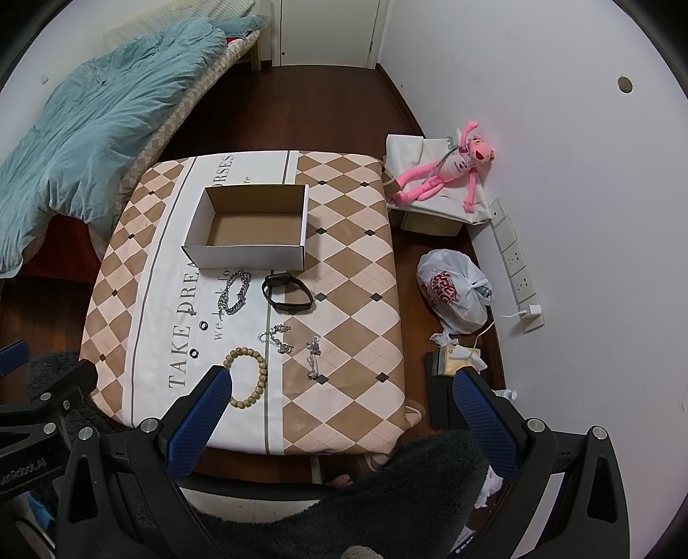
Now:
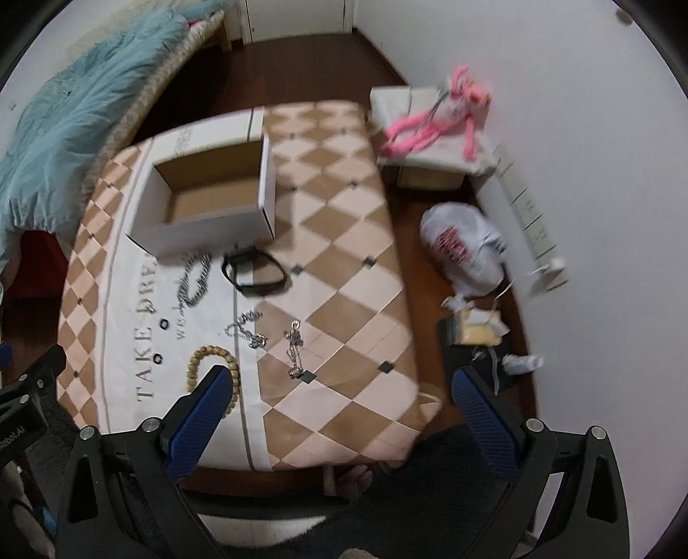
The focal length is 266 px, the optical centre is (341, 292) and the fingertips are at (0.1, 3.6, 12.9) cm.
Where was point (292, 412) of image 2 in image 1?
[307, 406]
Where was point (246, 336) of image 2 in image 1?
[275, 343]
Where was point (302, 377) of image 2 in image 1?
[317, 379]
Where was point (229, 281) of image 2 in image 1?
[266, 298]
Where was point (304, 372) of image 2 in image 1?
[319, 375]
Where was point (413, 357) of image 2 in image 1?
[402, 374]
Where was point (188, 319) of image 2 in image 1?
[225, 324]
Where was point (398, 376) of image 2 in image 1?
[390, 385]
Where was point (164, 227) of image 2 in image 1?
[215, 246]
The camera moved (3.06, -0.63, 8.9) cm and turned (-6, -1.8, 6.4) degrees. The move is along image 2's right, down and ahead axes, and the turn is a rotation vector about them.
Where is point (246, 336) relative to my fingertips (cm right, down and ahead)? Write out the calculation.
In image 1: (275, 343)
Lens distortion: too large to triangulate
Estimated depth ~ 27.6 cm
Right of the camera ~ -10.5 cm
Down from the camera ~ 4.8 cm
From the fingertips = (right, down, depth) - fingertips = (-10.5, 4.8, 27.6) - (0.1, 3.6, 12.9) = (-10.6, 1.2, 14.7) cm
Between the fingers? no
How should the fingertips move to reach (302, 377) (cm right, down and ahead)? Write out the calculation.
In image 1: (317, 379)
Lens distortion: small
With the camera's turn undone = (317, 379) rotated by (6, 1.8, -6.4) degrees = (334, 351)
Parallax in x = 334 - 302 = 32 px
Pixels from centre = 334 - 341 = -7 px
Depth = (focal length * move right - pixels from centre * move ahead) / parallax = (266 * 3.06 - (-7) * 8.9) / 32 = (813.96 - (-62.3)) / 32 = 876.26 / 32 = 27.4 cm
Right of the camera ~ -4.2 cm
Down from the camera ~ 9.1 cm
From the fingertips = (right, down, depth) - fingertips = (-4.2, 9.1, 27.4) - (0.1, 3.6, 12.9) = (-4.3, 5.5, 14.5) cm
Between the fingers? no
